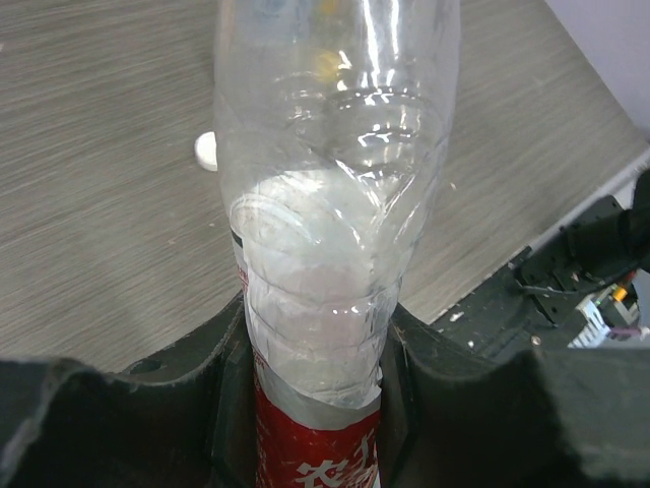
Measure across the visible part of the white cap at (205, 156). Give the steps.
Real size ≈ 3.0 cm
Edges: (204, 134), (206, 169)
Size in the image = sqrt((206 - 204)^2 + (169 - 134)^2) = 35 px
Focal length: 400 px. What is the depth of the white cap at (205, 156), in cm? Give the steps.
Distance from the camera = focal length * real size / size in the image = 400 * 3.0 / 35 = 34.3 cm
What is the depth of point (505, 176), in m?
0.452
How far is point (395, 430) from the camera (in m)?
0.085
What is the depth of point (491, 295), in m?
0.397
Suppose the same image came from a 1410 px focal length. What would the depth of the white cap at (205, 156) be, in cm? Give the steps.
Distance from the camera = focal length * real size / size in the image = 1410 * 3.0 / 35 = 120.9 cm
